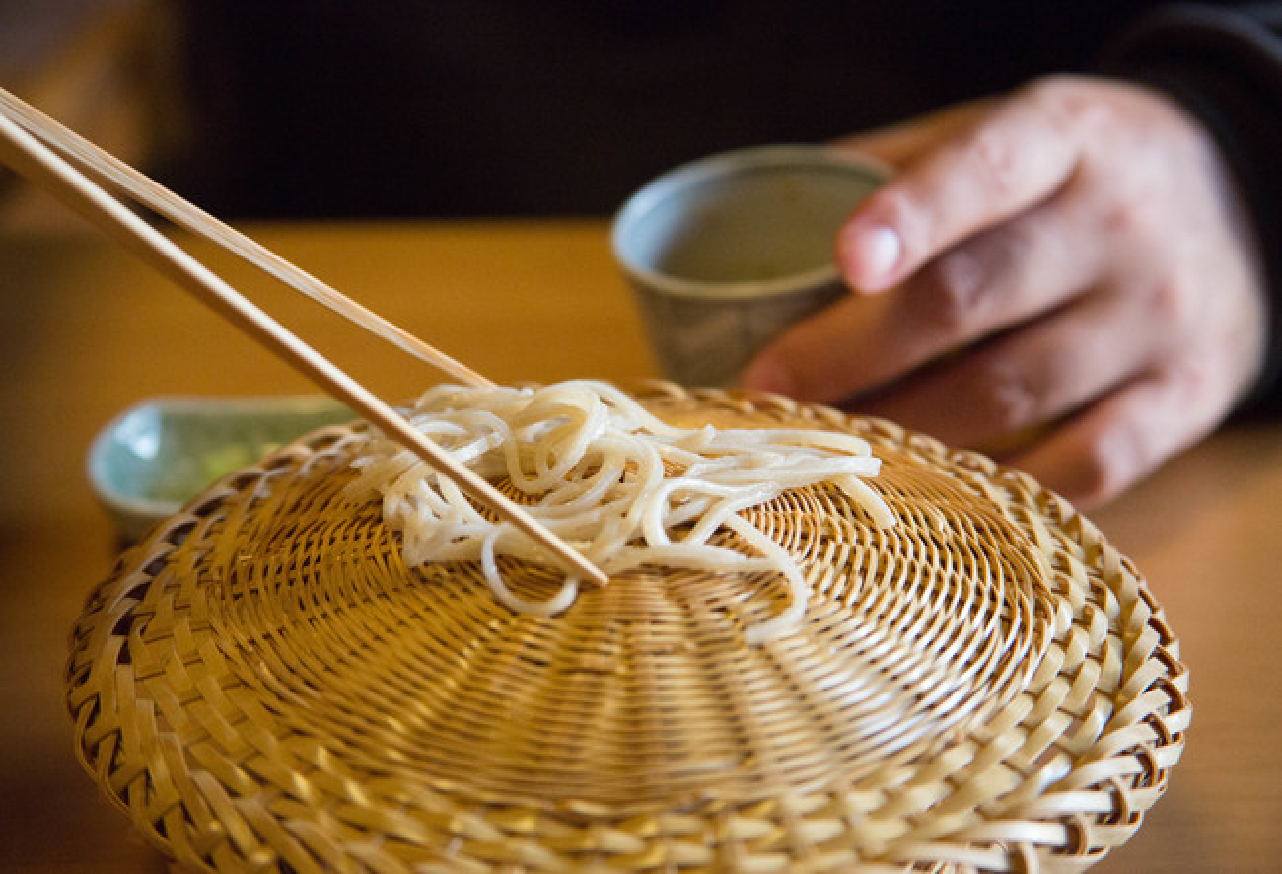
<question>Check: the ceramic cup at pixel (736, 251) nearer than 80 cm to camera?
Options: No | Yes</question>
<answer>Yes</answer>
